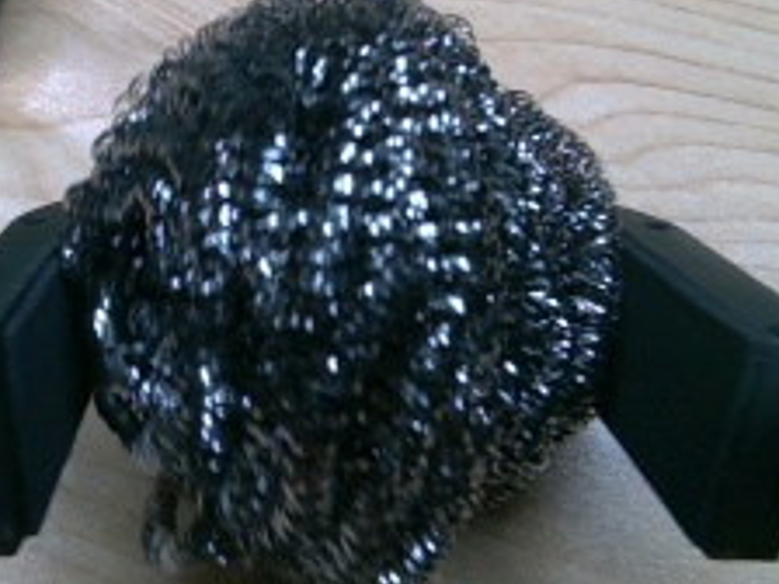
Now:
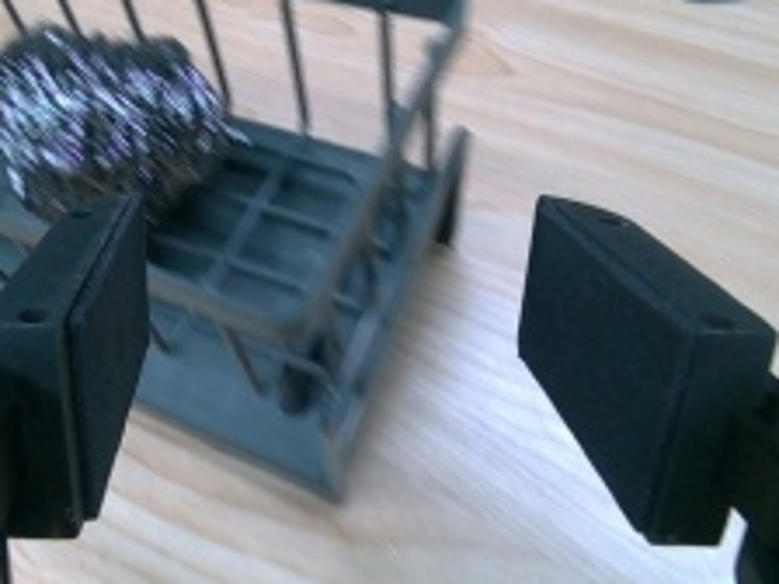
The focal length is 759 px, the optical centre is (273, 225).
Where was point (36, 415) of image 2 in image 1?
on the gripper
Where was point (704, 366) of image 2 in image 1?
on the gripper
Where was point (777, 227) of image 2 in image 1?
out of view
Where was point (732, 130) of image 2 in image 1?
out of view
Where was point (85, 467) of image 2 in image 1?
on the gripper
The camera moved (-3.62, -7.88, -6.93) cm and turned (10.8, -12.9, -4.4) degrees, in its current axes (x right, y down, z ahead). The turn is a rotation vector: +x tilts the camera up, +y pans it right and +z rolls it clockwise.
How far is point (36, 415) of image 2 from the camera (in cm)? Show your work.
Same point in image 1: it moves with the camera, so can't triangulate
Estimated depth ≈ 7.4 cm
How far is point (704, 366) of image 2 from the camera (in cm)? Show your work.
Same point in image 1: it moves with the camera, so can't triangulate
Estimated depth ≈ 7.2 cm
